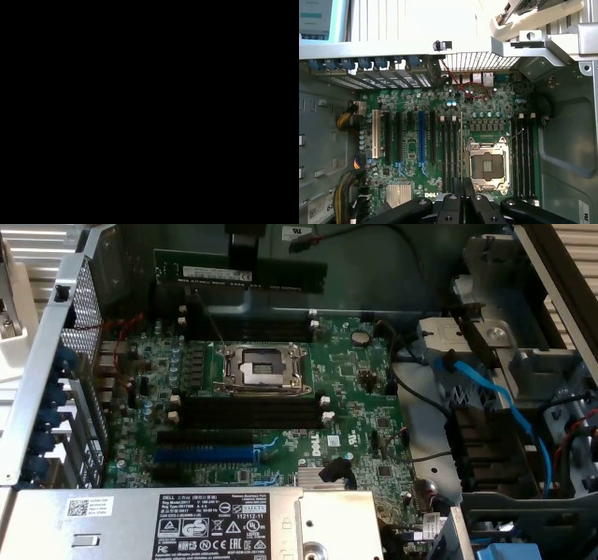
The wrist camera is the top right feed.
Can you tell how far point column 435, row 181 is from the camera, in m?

~0.329 m.

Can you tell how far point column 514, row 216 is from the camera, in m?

~0.094 m.

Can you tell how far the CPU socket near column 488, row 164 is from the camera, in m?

~0.326 m.

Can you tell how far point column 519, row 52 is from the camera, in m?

~0.200 m.

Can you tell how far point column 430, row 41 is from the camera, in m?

~0.188 m.

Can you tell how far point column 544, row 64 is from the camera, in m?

~0.216 m.

